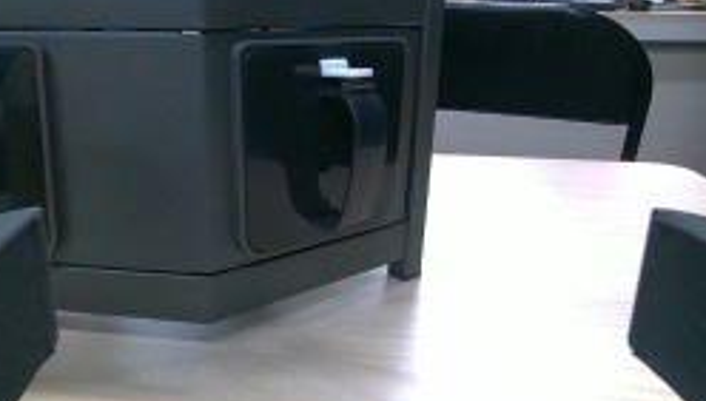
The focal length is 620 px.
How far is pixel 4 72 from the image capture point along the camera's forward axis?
0.589 ft

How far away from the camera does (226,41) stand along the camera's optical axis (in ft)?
0.589

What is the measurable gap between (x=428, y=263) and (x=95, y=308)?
0.151m

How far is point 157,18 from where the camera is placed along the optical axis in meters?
0.175

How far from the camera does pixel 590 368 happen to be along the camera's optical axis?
0.214 meters

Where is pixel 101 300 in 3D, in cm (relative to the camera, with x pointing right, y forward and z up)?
(-8.5, 20.2, -3.4)

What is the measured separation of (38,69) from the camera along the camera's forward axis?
180 mm

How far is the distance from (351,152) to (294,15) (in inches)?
1.86

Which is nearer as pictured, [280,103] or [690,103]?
[280,103]

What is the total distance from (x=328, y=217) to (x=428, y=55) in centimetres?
7.5

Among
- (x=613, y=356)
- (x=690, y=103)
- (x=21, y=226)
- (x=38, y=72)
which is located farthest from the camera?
(x=690, y=103)

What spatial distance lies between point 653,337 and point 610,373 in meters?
0.123

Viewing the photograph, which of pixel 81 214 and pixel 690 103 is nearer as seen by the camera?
pixel 81 214

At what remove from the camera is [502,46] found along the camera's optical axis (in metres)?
0.965

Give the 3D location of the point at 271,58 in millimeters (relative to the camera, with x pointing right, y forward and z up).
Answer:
(-26, 190, 44)

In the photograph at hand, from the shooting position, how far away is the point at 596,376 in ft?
0.688

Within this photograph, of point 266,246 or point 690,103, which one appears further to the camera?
point 690,103

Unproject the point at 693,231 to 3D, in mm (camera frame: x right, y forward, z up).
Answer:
(47, 91, -4)

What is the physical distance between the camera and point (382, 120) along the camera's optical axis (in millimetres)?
203

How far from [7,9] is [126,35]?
0.041m

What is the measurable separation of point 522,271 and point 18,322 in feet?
0.797

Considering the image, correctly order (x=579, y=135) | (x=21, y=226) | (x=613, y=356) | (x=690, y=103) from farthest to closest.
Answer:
1. (x=690, y=103)
2. (x=579, y=135)
3. (x=613, y=356)
4. (x=21, y=226)

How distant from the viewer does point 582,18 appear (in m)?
0.883
